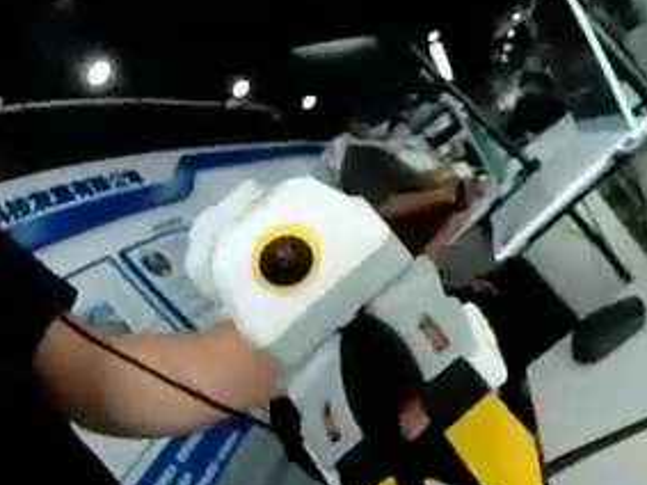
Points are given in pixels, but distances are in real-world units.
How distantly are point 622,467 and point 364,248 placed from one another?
0.29 m

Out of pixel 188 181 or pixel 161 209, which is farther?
pixel 188 181

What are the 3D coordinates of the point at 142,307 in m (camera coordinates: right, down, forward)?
(-0.694, 0.197, 1.745)

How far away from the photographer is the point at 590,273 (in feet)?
5.17

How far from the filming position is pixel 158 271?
1.91 metres

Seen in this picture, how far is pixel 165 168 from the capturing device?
2365mm

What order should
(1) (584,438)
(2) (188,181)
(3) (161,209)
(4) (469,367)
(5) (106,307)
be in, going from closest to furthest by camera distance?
(4) (469,367) → (1) (584,438) → (5) (106,307) → (3) (161,209) → (2) (188,181)

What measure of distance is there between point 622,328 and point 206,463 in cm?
159.6

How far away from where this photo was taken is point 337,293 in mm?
179

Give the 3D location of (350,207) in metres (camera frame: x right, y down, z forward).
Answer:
(0.009, -0.013, 0.176)

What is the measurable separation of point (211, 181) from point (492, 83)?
2.94 meters

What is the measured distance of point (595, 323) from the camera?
44.3cm

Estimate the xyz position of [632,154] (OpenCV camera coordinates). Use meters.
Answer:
(0.339, -0.121, 0.474)

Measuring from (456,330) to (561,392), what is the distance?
367 millimetres

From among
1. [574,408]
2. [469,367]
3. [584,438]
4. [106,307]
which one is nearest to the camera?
[469,367]

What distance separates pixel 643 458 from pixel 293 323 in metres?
0.29

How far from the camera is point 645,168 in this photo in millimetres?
2179

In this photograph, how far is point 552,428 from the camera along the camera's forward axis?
0.41 meters

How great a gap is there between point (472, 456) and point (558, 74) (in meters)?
0.71

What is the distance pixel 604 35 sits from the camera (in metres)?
0.55

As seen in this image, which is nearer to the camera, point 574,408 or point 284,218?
point 284,218

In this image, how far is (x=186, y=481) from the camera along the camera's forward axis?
1536mm

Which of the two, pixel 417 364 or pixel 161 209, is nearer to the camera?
pixel 417 364
